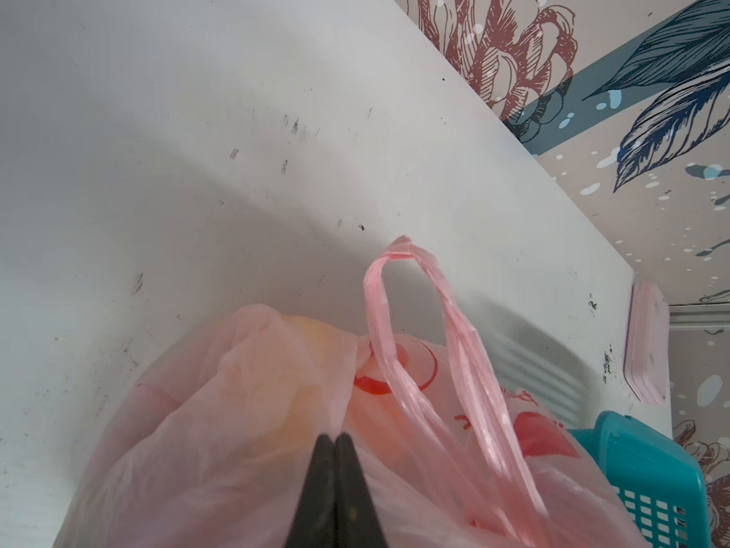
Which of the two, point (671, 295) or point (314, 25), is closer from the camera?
point (314, 25)

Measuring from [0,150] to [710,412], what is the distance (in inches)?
42.67

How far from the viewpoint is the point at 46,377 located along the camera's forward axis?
0.153 metres

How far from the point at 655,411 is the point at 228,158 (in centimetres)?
82.4

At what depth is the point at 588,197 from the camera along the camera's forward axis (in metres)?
0.587

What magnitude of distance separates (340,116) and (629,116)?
40.3 cm

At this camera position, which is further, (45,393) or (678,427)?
(678,427)

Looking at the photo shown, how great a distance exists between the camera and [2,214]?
0.489ft

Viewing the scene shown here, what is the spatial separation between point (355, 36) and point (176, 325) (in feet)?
0.999

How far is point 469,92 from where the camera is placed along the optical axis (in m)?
0.434

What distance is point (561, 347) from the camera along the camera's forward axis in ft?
1.596

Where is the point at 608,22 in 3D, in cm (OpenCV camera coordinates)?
(25.8, -25.2, 37.0)

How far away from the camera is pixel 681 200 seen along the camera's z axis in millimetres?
556

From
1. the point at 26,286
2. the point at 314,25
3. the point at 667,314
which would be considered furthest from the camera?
the point at 667,314

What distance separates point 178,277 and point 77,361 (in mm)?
66

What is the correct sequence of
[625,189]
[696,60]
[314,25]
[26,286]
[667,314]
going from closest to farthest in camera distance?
[26,286] → [314,25] → [696,60] → [625,189] → [667,314]

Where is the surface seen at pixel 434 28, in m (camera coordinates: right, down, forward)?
(0.082, -0.281, 0.399)

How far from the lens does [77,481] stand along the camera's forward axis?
15.7cm

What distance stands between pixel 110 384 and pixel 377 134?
288 millimetres

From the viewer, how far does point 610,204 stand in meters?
0.593

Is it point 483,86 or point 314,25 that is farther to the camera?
point 483,86

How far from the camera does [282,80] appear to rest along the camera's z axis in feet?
0.862

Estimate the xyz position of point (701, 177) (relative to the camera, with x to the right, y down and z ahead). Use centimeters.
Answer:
(47.6, -13.1, 51.4)
